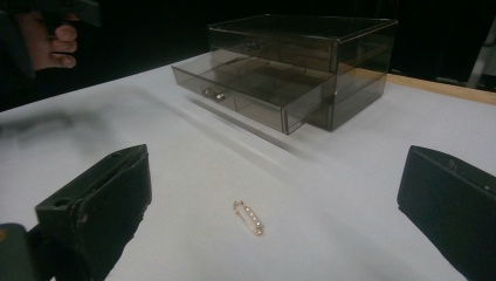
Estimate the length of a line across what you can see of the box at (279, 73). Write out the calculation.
Physical size ≈ 29.2 cm
Opposite edges: (173, 69), (383, 78)
Size in the image = √((383 − 173)² + (78 − 69)²) = 210 px
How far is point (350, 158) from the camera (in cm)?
25.9
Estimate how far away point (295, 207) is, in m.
0.212
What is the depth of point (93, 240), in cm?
6.1
